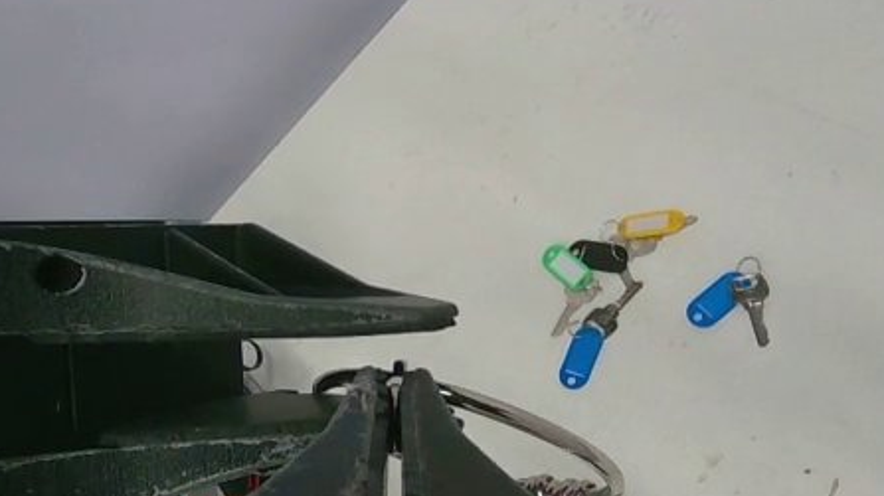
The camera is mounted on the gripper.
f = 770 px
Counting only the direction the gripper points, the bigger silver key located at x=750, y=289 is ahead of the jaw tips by 0.251 m.
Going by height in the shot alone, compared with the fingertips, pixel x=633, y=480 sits lower.
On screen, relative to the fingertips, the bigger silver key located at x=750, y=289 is higher.
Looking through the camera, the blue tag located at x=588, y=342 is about 0.558 m away.
